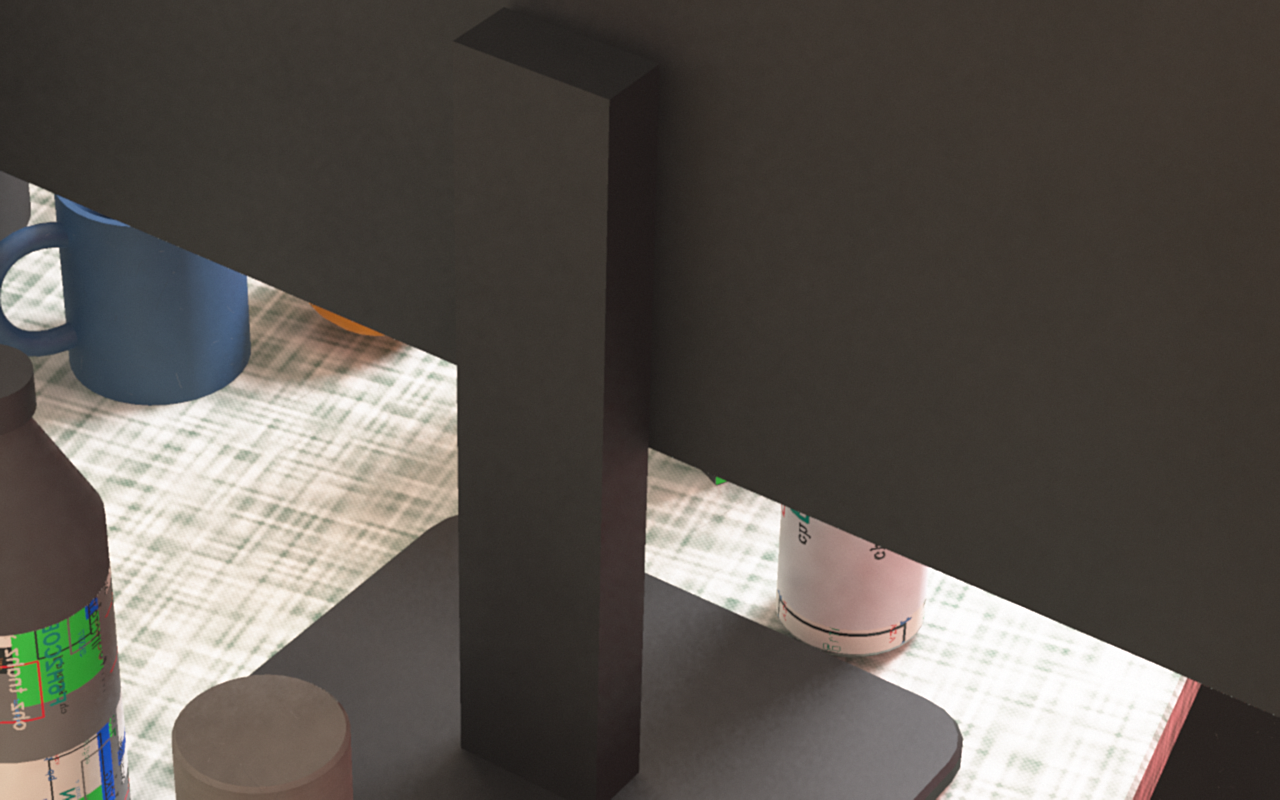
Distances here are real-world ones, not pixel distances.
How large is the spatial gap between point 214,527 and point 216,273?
0.102 meters

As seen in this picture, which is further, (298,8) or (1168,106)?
(298,8)

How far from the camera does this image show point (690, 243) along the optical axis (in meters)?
1.008

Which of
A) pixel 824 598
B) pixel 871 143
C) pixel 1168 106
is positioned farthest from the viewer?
pixel 824 598

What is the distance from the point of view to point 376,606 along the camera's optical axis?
120.3cm

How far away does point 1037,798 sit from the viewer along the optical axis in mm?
1145

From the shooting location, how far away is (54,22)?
3.698 ft

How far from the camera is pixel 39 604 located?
3.372 ft

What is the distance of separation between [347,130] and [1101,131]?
27.2 centimetres

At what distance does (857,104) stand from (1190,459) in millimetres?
133

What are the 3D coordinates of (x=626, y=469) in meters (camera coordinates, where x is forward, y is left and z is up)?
(1.051, 0.004, -0.021)

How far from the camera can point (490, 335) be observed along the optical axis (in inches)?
40.83

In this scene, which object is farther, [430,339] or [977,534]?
[430,339]

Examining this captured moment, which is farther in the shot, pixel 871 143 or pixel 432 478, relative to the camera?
pixel 432 478

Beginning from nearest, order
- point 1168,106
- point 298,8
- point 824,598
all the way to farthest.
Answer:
point 1168,106 → point 298,8 → point 824,598

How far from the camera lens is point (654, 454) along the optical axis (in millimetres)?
1296

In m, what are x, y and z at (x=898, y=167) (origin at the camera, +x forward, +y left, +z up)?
(0.947, -0.071, 0.064)

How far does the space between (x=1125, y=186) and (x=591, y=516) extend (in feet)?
0.733

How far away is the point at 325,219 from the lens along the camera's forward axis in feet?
3.596

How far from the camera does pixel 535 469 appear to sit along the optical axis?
1.055m

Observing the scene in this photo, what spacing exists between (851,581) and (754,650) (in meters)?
0.043

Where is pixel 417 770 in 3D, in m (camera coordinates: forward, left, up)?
(1.134, 0.074, -0.122)

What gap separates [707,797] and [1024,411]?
0.224 meters
